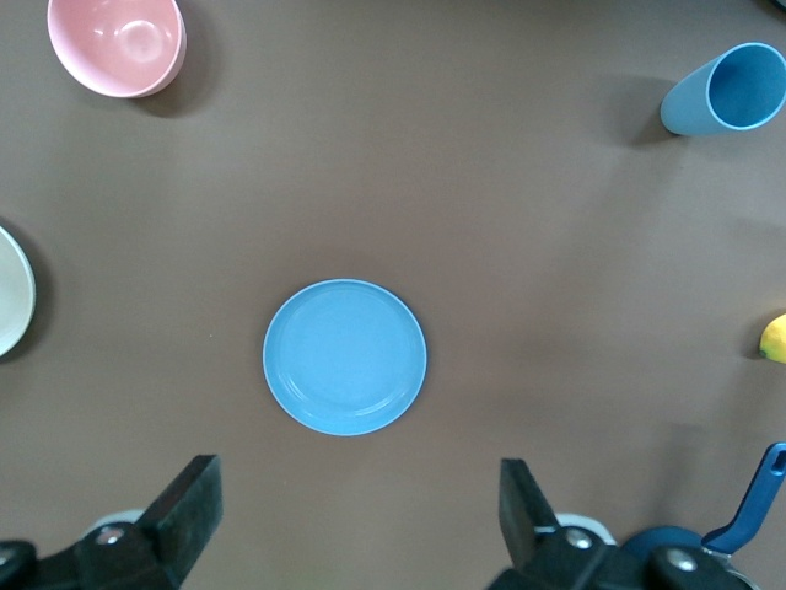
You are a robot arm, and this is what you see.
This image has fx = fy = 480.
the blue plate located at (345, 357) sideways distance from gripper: 0.049m to the left.
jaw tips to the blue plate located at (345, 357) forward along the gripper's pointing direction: 0.431m.
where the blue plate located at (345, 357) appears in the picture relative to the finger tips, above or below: Above.
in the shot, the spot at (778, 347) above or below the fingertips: Above.
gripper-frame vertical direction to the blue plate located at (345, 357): Down.
